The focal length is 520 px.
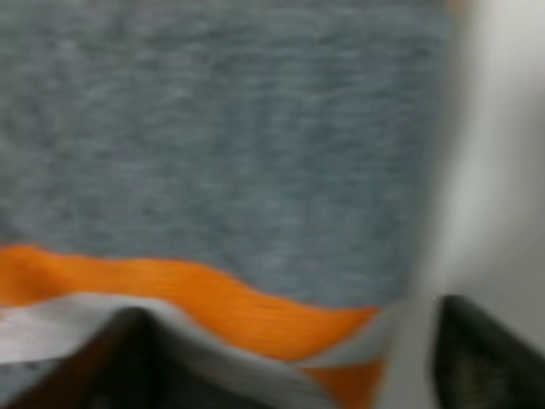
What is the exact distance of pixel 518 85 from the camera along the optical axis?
0.093 m

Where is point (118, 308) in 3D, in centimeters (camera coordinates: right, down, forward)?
(-3.1, 2.1, 10.5)

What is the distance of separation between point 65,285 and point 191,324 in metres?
0.027

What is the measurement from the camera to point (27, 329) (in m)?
0.107

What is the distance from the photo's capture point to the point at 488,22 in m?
0.089

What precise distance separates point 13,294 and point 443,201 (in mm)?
88

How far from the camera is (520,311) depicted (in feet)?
0.371

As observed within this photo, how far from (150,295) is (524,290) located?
78 mm

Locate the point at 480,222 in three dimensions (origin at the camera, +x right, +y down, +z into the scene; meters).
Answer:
(0.041, 0.003, 0.104)

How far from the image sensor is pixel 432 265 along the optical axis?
0.352 feet

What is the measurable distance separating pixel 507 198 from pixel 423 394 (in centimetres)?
4.9

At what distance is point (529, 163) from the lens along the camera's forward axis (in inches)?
3.91

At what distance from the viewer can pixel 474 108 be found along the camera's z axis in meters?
0.094

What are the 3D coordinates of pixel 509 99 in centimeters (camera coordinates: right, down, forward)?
(4.2, -1.9, 9.4)

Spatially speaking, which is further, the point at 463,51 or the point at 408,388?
the point at 408,388

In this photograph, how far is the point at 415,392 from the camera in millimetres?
119

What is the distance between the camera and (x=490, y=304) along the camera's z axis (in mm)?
112

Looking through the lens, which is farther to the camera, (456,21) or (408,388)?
(408,388)

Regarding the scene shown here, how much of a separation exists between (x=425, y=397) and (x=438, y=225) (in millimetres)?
43
